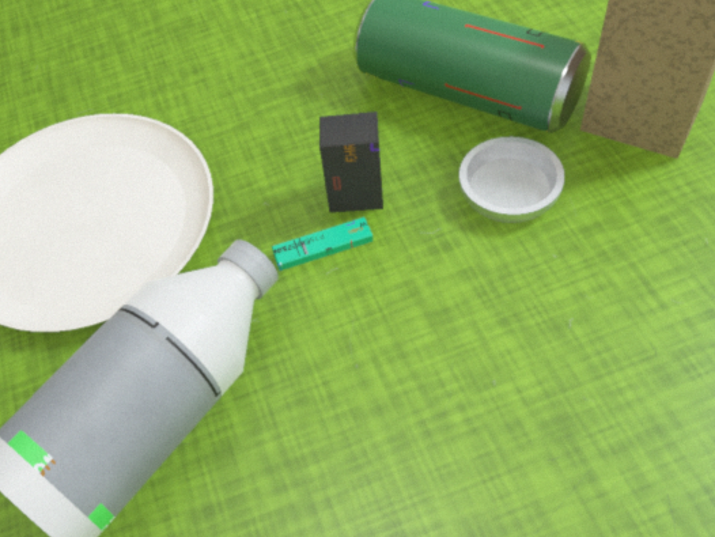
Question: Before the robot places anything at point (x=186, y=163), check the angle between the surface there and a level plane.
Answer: around 27 degrees

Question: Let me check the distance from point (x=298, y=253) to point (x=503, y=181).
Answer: around 0.126 m

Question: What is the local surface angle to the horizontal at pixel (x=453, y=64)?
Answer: around 57 degrees

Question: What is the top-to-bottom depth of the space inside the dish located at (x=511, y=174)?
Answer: around 0.011 m

